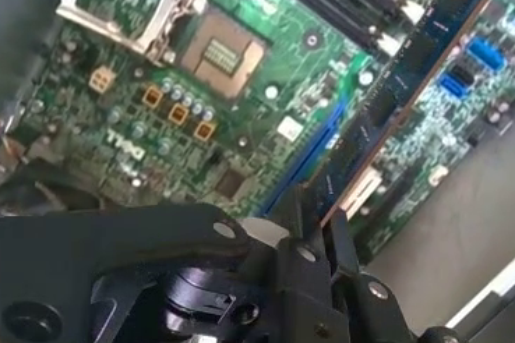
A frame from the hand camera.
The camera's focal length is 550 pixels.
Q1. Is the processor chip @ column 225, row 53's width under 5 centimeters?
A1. yes

